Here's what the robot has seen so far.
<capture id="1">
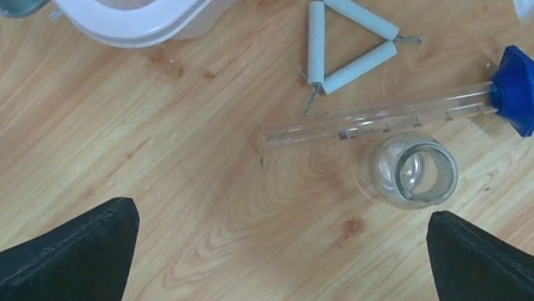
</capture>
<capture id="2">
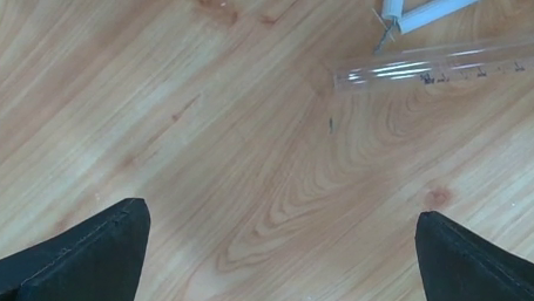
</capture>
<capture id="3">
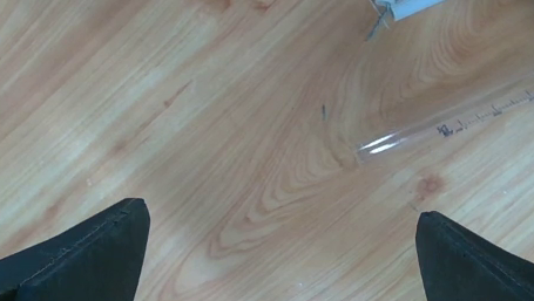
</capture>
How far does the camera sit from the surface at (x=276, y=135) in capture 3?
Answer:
In camera coordinates, the surface at (x=276, y=135) in capture 3 has a depth of 293 millimeters.
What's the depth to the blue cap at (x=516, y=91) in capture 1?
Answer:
The z-distance from the camera to the blue cap at (x=516, y=91) in capture 1 is 299 millimeters.
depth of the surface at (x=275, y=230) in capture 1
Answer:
The surface at (x=275, y=230) in capture 1 sits 346 millimeters from the camera.
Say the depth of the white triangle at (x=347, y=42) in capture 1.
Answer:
Seen from the camera, the white triangle at (x=347, y=42) in capture 1 lies at a depth of 341 millimeters.
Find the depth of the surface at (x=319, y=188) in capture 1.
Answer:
The distance between the lens and the surface at (x=319, y=188) in capture 1 is 344 millimeters.
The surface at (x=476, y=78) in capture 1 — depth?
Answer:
The camera is separated from the surface at (x=476, y=78) in capture 1 by 339 millimeters.
